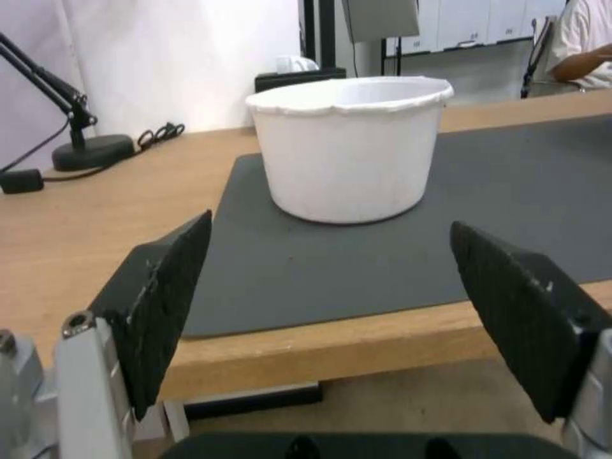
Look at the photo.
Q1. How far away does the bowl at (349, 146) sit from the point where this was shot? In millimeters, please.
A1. 292 mm.

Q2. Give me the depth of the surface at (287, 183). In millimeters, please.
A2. 331 mm.

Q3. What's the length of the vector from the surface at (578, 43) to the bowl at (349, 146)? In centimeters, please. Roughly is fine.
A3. 224 cm.

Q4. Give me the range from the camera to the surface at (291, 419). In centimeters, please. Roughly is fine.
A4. 111 cm.

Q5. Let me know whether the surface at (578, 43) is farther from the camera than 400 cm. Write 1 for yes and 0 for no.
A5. 0

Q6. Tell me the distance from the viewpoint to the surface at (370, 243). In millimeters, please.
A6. 304 mm.

